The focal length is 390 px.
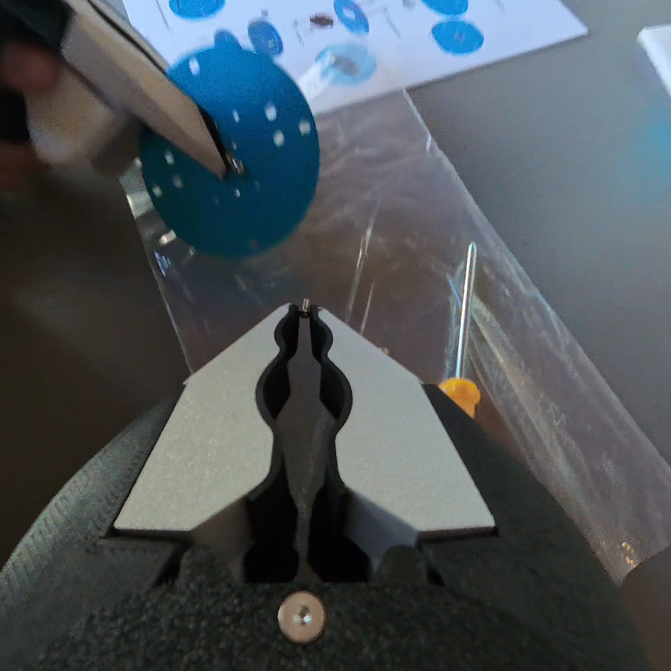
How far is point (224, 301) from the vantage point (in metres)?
0.194

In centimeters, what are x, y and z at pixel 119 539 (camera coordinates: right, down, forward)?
(-3.6, 3.3, 5.9)

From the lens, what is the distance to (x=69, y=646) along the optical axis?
0.142ft

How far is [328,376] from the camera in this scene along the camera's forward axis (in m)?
0.106

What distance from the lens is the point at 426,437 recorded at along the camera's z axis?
8.2 cm

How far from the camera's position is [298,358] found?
0.608 ft

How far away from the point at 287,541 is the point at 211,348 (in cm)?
9.3

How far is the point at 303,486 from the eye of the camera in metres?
0.164

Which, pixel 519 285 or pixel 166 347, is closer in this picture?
pixel 166 347

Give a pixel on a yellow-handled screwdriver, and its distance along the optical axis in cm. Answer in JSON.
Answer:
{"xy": [464, 314], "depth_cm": 19.2}

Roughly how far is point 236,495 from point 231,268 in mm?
154

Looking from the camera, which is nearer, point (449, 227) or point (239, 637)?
point (239, 637)

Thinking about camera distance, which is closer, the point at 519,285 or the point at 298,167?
the point at 298,167

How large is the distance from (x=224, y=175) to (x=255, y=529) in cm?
14.4

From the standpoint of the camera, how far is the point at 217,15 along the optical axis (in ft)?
0.892

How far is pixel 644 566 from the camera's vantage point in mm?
161

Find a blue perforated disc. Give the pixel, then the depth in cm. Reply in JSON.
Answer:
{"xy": [243, 170], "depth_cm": 16.2}

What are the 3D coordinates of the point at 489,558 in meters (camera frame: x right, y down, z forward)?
(0.024, 0.035, 0.060)

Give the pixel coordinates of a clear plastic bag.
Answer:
[422,239]

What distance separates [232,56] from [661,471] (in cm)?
24.7

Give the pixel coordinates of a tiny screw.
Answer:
(304, 305)
